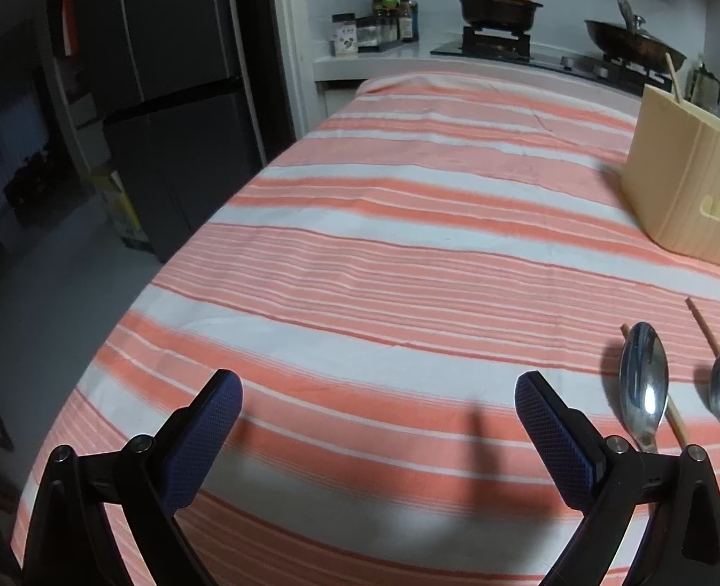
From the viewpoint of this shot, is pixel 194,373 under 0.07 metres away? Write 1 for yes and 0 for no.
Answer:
0
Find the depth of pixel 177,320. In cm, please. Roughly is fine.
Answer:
Depth: 20 centimetres.
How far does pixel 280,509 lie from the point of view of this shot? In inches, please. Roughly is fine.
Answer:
Depth: 5 inches.
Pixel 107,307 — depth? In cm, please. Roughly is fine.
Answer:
Its depth is about 134 centimetres.
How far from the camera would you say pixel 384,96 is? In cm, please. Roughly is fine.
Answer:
Estimated at 51 centimetres.
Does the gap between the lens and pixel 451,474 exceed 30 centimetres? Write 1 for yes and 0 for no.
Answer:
0
